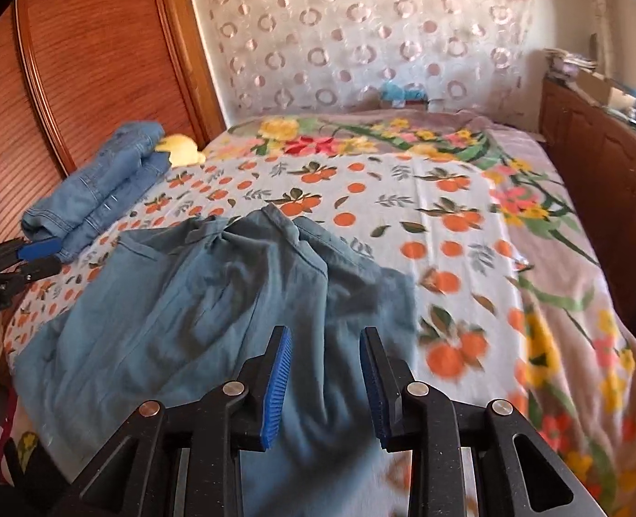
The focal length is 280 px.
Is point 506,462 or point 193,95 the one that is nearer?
point 506,462

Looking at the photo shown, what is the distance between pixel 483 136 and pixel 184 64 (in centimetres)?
136.2

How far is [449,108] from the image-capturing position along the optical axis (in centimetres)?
160.4

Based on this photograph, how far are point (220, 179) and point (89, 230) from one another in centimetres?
24.4

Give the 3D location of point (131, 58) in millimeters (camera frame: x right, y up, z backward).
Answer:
(-742, 794, -734)

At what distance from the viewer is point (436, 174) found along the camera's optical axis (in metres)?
0.261

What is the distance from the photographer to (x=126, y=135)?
1.157 ft

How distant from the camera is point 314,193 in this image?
0.264m

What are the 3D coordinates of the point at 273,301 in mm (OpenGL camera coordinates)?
(-26, -25, -162)

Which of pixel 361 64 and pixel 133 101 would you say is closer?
pixel 133 101

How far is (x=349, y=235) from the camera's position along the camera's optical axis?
0.214 meters

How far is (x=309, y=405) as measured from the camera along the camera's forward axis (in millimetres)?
125

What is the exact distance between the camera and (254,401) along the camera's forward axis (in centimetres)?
7.2

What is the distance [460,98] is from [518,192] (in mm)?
1282

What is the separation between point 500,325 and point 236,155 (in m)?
1.067

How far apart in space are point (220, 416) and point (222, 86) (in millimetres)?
2444

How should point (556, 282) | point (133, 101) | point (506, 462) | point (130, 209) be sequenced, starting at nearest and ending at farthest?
point (506, 462) → point (130, 209) → point (556, 282) → point (133, 101)

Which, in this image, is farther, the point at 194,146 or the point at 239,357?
the point at 194,146

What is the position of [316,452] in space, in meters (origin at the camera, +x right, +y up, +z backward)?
(-0.001, -0.090, -0.110)

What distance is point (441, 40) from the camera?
130.3 cm

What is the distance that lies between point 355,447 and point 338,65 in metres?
2.072

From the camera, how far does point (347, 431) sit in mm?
116

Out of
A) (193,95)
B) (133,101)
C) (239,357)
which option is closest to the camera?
(239,357)
